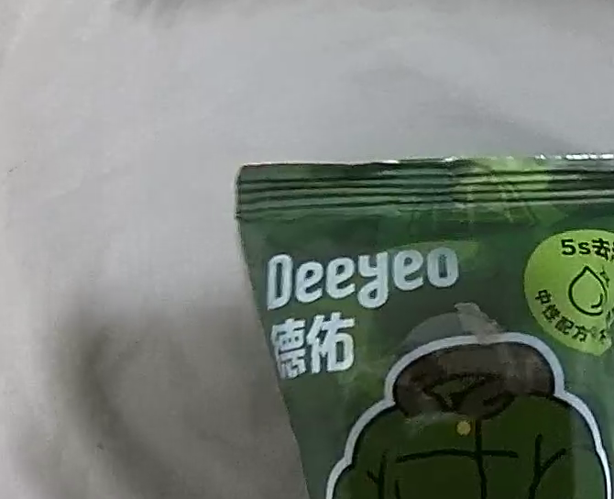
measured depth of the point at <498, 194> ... 8 cm
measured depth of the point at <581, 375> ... 7 cm
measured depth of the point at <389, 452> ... 7 cm
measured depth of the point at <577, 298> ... 7 cm
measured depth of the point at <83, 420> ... 16 cm
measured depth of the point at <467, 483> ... 7 cm
